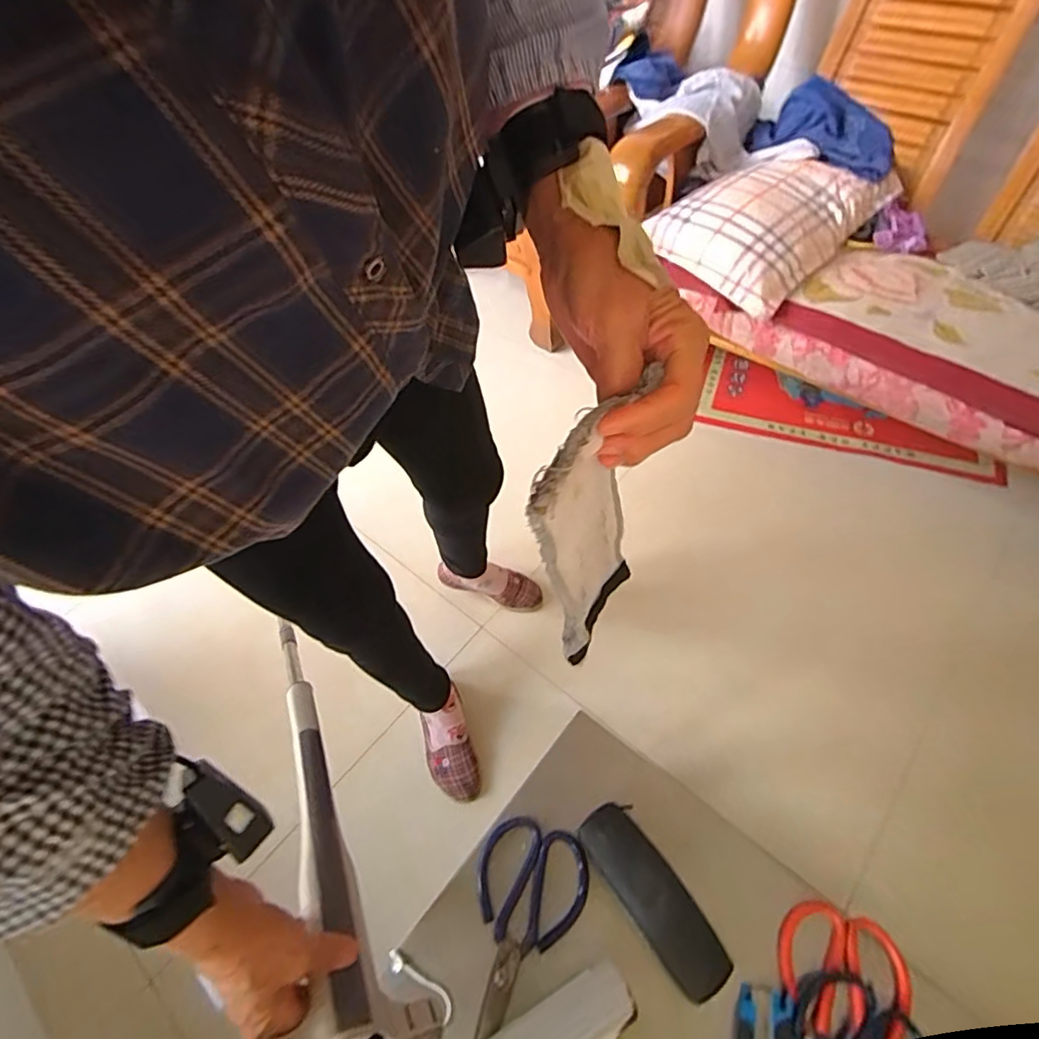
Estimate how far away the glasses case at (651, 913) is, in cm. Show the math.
Edges: (593, 810), (720, 991)
Actual size ≈ 20.1 cm
Size in pixels = √((720 - 593)² + (991 - 810)²) = 221 px
Focal length ≈ 560 px
Distance = focal length × actual size / size in pixels = 560 × 20.1 / 221 = 50.9 cm
